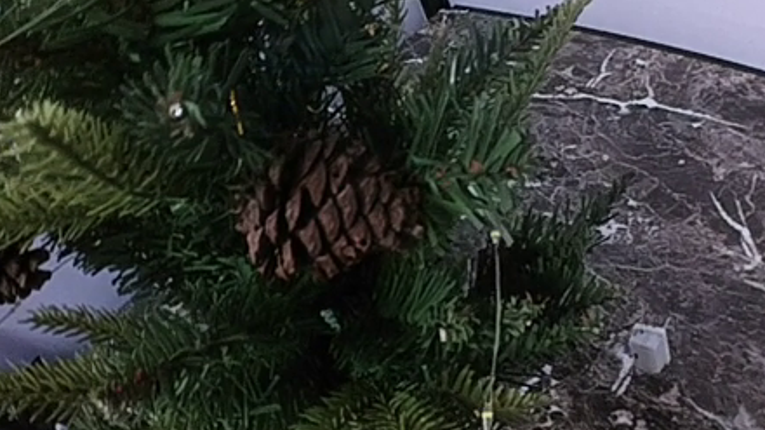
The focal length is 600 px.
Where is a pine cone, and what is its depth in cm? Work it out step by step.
Pixel: (325, 209)
Endpoints: (245, 242), (396, 173)
Span in pixels = sqrt((396 - 245)^2 + (242 - 173)^2) = 166 px
Real span: about 4.1 cm
Depth = focal length * real span / span in pixels = 600 * 4.1 / 166 = 14.8 cm
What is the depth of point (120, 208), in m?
0.121
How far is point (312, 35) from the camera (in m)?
0.154
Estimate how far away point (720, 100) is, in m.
0.506
